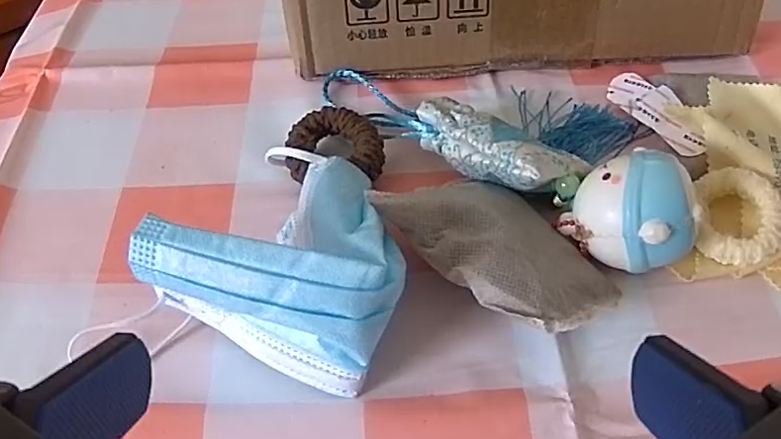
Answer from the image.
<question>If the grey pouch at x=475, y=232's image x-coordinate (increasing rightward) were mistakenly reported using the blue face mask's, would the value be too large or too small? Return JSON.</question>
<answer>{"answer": "too small"}</answer>
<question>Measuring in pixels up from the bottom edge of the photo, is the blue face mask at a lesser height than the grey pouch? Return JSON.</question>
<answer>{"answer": "yes"}</answer>
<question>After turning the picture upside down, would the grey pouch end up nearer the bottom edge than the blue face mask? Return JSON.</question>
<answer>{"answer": "yes"}</answer>
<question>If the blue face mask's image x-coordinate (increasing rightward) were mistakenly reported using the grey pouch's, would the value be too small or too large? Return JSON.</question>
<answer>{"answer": "too large"}</answer>
